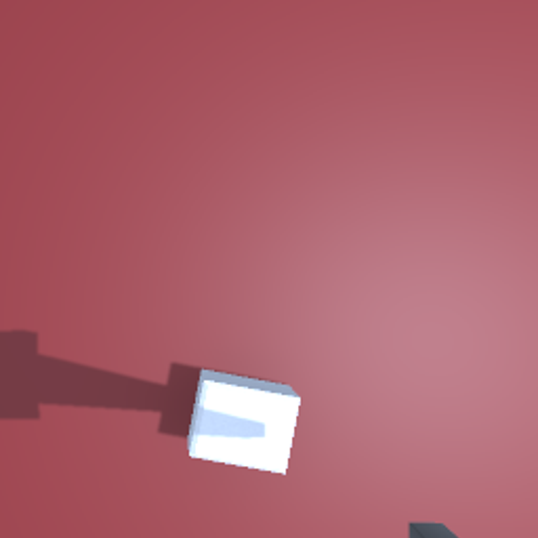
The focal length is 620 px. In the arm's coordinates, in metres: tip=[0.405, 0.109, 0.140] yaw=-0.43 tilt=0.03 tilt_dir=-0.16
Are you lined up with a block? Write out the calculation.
Block: at (242, 421)
Spot straight below the gripper: (162, 429)
Gap right in the picture ≈ 0.024 m
Gap up in the picture ≈ 0.008 m
Picture right, in the arm's axes = (cos(yaw), sin(yaw)) = (cos(-0.43), sin(-0.43)) = (0.909, -0.417)
Picture up, in the arm's axes = (-sin(yaw), cos(yaw)) = (0.417, 0.909)
Move = gap right × picture right + gap up × picture up = 0.024 × (0.909, -0.417) + 0.008 × (0.417, 0.909) = (0.025, -0.003) m
Target = tip + move = (0.405, 0.109) + (0.025, -0.003) = (0.430, 0.106) m
Length of the move = √(0.025² + (-0.003)²) = 0.025 m
Lined up (within 0.02 m)? 0.025 ≥ 0.02, so no
